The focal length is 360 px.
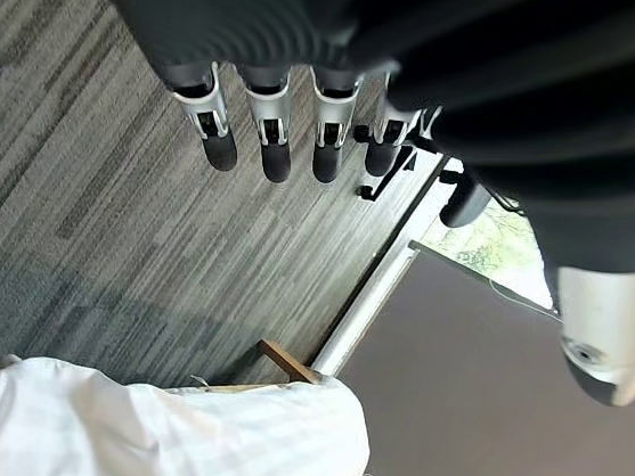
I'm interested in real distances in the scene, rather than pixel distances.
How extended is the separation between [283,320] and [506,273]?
1046 mm

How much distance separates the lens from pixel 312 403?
871mm

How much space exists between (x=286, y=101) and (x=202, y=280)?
916 mm

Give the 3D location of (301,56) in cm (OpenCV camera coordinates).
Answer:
(-0.3, -3.7, 7.7)

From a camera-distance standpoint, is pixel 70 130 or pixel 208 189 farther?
pixel 208 189

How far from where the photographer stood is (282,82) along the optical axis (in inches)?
5.06

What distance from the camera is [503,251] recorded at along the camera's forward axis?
5.457 ft

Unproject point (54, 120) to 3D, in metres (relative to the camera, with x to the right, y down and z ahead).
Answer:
(-0.447, -0.199, 0.635)

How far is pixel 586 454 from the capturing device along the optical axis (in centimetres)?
122.4

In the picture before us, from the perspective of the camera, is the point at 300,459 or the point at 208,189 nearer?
the point at 300,459

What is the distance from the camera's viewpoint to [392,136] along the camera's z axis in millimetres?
143

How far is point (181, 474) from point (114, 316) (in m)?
0.538

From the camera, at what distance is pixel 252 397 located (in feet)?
2.278

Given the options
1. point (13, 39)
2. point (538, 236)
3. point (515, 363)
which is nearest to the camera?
point (538, 236)

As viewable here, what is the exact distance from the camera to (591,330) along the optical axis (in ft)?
0.308

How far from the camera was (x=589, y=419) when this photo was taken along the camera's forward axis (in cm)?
126.8

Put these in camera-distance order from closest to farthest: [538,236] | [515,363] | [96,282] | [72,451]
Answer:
[538,236] → [72,451] → [96,282] → [515,363]

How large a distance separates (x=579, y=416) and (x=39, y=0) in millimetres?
1883

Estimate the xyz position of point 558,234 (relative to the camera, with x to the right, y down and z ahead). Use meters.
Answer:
(0.050, -0.001, 0.074)

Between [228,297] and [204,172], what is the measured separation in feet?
1.311

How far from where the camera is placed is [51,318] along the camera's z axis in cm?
74.7

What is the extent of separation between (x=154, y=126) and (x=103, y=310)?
0.427 meters

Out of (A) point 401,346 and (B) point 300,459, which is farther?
(A) point 401,346
